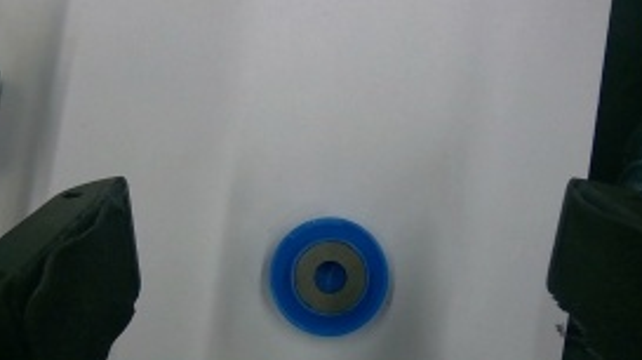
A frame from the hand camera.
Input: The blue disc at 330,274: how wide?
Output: About 2.9 centimetres across.
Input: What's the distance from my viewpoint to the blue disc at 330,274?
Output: I'd estimate 12.8 centimetres.
